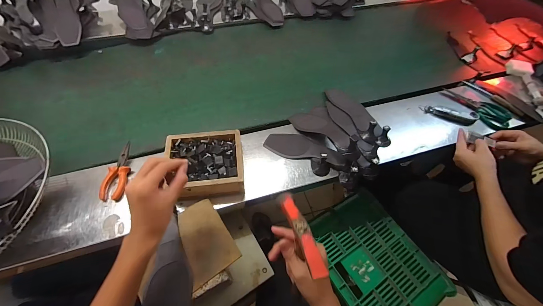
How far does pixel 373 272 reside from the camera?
0.698 m

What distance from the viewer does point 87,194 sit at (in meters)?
0.555

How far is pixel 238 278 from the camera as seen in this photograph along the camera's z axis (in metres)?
0.580

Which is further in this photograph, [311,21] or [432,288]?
[311,21]

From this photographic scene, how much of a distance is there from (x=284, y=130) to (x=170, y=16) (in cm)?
67.9

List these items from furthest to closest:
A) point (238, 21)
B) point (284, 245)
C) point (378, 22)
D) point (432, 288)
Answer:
point (378, 22), point (238, 21), point (432, 288), point (284, 245)

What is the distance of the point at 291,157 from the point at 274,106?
210 mm

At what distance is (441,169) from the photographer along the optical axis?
101.7 cm

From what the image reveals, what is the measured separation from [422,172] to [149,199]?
1170mm

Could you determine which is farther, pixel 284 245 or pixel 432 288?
pixel 432 288

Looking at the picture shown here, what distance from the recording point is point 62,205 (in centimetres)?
54.5

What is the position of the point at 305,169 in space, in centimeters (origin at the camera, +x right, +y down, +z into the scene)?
(8.7, 4.3, 61.1)

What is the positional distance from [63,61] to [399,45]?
4.371 feet

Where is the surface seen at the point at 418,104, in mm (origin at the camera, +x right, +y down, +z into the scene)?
(469, -155, 750)

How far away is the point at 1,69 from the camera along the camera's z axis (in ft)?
2.736

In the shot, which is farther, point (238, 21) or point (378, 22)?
point (378, 22)

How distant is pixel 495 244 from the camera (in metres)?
0.473

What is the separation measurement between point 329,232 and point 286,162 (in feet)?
0.970

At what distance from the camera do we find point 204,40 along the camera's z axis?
3.028 feet

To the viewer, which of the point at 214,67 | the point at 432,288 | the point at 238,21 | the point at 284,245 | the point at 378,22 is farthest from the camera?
the point at 378,22

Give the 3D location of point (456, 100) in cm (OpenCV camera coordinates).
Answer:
(61.4, -17.3, 77.7)

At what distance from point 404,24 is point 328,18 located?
37.7 cm

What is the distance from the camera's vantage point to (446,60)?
941 millimetres
